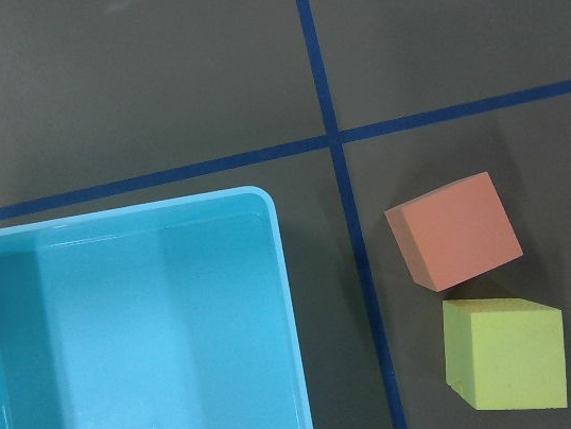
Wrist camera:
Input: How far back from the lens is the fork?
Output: I can't spot any fork.
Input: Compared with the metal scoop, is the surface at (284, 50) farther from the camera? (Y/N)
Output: This image doesn't seem to have a metal scoop in it.
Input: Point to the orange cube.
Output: (452, 232)
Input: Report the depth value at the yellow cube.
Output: The yellow cube sits about 0.329 metres away.
